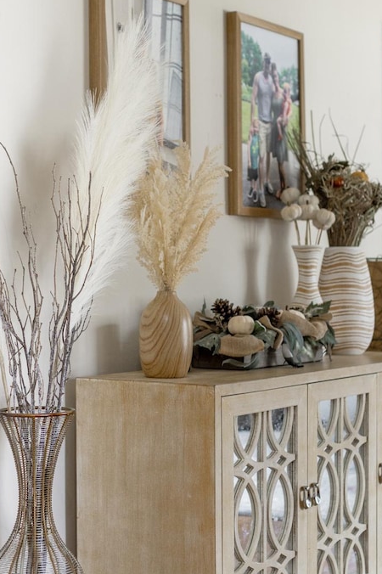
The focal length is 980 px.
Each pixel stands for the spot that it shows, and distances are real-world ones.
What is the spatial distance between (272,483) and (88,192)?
0.86 meters

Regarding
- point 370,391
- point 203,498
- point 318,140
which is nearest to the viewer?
point 203,498

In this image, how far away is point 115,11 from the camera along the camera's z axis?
2.73 m

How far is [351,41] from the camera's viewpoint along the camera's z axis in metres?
3.83

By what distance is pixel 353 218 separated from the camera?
3364 mm

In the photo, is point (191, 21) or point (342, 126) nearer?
point (191, 21)

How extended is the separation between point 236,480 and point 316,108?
5.68ft

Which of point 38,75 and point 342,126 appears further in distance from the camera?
point 342,126

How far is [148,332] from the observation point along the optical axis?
98.0 inches

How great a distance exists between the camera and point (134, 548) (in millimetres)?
2383

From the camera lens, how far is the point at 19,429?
220 cm

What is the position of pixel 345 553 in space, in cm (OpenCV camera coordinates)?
(44, 75, 274)

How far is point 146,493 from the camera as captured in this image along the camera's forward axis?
2.36 meters

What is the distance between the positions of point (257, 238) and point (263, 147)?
0.30 m

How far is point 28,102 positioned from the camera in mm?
2504

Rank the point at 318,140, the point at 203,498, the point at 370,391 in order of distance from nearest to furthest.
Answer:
the point at 203,498 < the point at 370,391 < the point at 318,140

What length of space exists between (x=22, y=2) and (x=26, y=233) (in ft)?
1.91

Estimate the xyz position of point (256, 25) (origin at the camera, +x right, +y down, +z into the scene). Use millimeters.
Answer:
(218, -865, 3277)

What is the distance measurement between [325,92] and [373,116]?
384mm

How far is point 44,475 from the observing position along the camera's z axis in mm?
2233

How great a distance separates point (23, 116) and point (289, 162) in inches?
47.5

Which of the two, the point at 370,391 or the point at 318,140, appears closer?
the point at 370,391

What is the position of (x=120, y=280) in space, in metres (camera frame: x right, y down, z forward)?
(-0.20, -0.02, 2.75)
